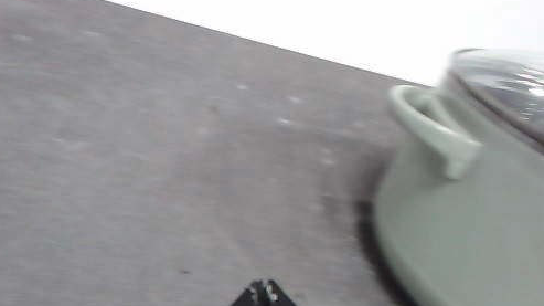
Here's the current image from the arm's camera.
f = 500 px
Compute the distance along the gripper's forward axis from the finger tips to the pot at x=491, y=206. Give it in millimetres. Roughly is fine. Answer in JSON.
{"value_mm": 131}
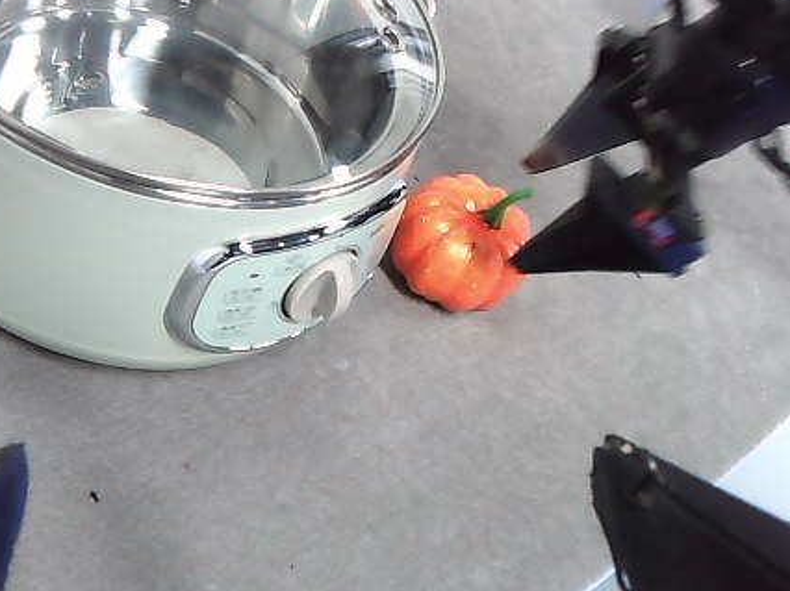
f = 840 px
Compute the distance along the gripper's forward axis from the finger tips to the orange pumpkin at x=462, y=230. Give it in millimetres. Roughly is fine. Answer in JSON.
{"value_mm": 336}
